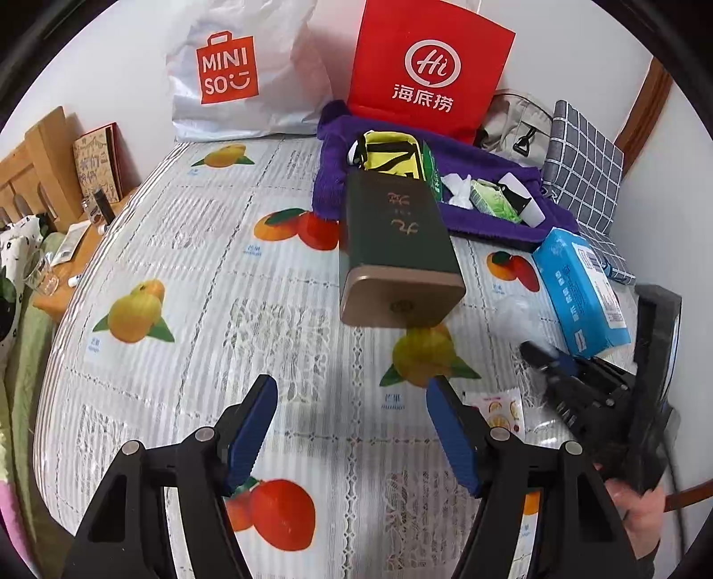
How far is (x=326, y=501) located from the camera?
0.467ft

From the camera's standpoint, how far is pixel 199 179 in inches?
10.68

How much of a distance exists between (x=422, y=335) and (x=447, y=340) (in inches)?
0.93

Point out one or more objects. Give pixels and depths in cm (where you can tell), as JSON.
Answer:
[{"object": "small printed sachet", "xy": [498, 408], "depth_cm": 18.8}, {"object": "fruit-printed tablecloth", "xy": [187, 249], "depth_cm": 22.0}, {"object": "white shopping bag", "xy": [235, 75]}, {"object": "yellow pouch", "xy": [390, 153], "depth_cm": 29.0}, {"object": "dark green box", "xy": [396, 240], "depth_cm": 17.6}, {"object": "red paper bag", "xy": [427, 67]}]

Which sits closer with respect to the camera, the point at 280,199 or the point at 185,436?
the point at 185,436

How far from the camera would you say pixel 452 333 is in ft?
0.729

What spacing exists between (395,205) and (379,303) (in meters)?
0.078

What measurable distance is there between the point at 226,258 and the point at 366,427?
0.180m

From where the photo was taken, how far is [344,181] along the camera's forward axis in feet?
0.769

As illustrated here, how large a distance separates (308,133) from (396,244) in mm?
298

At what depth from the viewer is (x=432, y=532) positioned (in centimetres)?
13.7

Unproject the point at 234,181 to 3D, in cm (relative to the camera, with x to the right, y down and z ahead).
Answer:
(-13.9, -15.1, 27.6)

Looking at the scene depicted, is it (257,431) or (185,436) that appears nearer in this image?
(257,431)

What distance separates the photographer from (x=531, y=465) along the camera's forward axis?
0.061m

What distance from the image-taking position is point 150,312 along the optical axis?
183 mm

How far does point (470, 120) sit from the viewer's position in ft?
1.128

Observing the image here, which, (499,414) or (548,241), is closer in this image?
(499,414)

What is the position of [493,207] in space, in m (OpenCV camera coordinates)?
(0.176, -0.127, 0.293)
